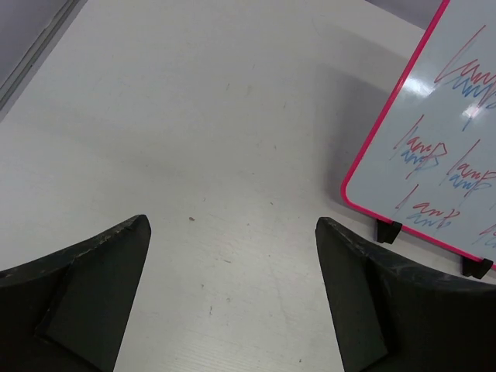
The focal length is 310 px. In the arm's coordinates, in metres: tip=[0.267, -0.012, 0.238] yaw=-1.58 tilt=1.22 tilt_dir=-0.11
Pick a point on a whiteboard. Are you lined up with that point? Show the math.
Whiteboard: pixel (422, 172)
Spot straight below the gripper: (190, 262)
Gap right in the picture: about 0.276 m
Gap up in the picture: about 0.108 m
Picture right, in the arm's axes = (cos(yaw), sin(yaw)) = (cos(-1.58), sin(-1.58)) = (-0.009, -1.000)
Picture up, in the arm's axes = (-sin(yaw), cos(yaw)) = (1.000, -0.009)
Move = gap right * picture right + gap up * picture up = 0.276 * (-0.009, -1.000) + 0.108 * (1.000, -0.009) = (0.106, -0.277) m
Goal = tip + move = (0.267, -0.012) + (0.106, -0.277) = (0.373, -0.289) m
Distance to move = sqrt(0.106^2 + (-0.277)^2) = 0.297 m
Lined up (within 0.02 m)? 0.297 >= 0.02, so no
